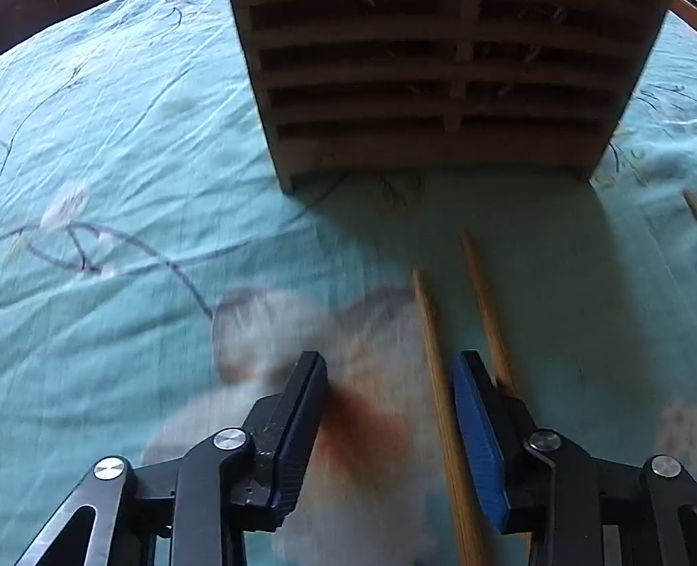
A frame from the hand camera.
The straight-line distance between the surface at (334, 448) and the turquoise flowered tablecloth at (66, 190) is 18.1 cm.
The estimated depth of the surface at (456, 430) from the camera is 11.6 cm.
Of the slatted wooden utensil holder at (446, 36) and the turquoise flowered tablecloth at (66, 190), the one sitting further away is the turquoise flowered tablecloth.
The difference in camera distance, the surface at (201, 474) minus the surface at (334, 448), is -4.8 cm.
